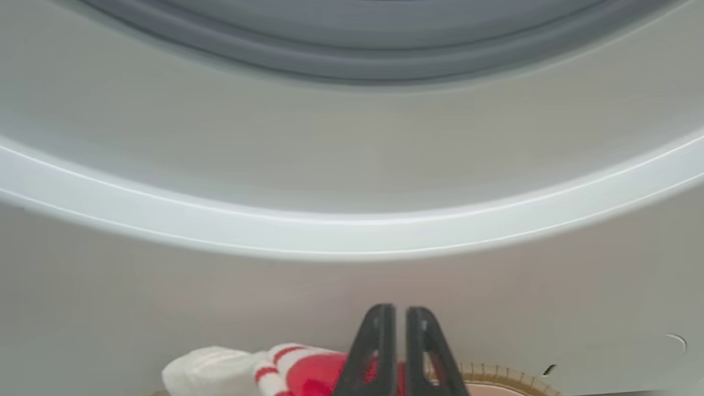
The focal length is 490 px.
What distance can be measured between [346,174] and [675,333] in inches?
10.07

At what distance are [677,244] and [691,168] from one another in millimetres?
51

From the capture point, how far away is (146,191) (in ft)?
0.693

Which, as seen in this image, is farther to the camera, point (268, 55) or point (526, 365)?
point (526, 365)

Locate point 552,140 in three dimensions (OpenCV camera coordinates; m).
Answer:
(0.082, -0.023, 0.199)

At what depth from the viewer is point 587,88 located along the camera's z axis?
0.182 meters

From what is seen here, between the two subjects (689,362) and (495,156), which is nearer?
(495,156)

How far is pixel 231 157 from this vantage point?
0.667 feet

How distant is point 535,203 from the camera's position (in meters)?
0.216

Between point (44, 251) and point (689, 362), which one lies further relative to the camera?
point (689, 362)

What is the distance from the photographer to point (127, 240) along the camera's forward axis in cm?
20.8

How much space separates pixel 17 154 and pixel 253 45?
0.101 m

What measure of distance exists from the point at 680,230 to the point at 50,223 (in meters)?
0.268

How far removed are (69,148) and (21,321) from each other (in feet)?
0.347

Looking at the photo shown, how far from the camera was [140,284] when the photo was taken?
0.228m

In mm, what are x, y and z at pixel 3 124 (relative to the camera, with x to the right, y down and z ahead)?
(-123, -25, 189)

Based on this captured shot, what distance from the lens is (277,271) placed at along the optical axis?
0.225 m

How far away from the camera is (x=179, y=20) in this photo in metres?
0.165

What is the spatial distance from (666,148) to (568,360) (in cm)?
17.9

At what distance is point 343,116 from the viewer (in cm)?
19.1

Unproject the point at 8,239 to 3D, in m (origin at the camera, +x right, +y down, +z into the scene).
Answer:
(-0.132, 0.016, 0.204)
